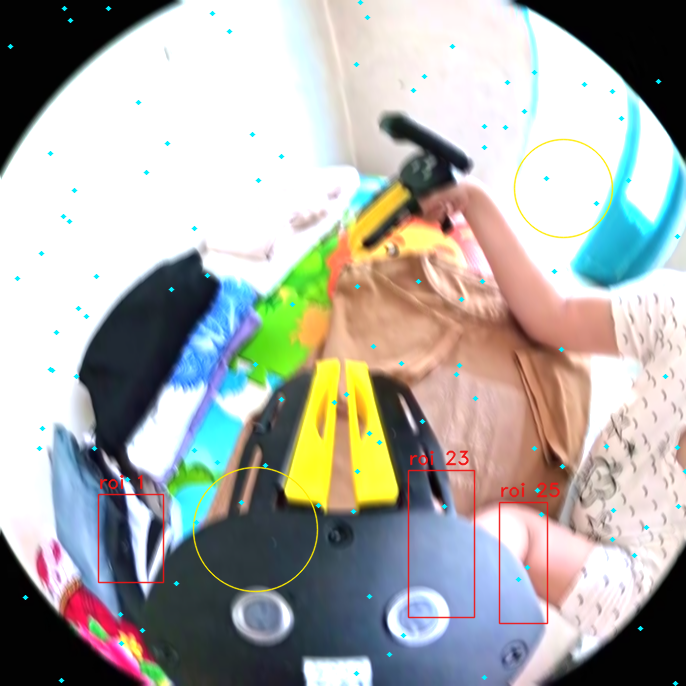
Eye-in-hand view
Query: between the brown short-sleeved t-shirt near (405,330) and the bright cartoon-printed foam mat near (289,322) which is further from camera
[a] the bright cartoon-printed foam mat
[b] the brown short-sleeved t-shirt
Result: [a] the bright cartoon-printed foam mat
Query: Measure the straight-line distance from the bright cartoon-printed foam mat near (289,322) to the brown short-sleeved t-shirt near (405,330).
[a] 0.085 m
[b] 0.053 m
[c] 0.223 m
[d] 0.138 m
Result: [c] 0.223 m
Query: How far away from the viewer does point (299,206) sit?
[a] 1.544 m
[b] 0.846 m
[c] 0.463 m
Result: [c] 0.463 m
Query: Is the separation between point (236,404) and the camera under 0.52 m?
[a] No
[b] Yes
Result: [b] Yes
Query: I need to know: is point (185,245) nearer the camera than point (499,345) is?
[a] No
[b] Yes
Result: [a] No
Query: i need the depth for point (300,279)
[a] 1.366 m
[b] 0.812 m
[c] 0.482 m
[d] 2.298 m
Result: [c] 0.482 m
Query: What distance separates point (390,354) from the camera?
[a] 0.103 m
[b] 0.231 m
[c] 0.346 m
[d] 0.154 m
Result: [c] 0.346 m
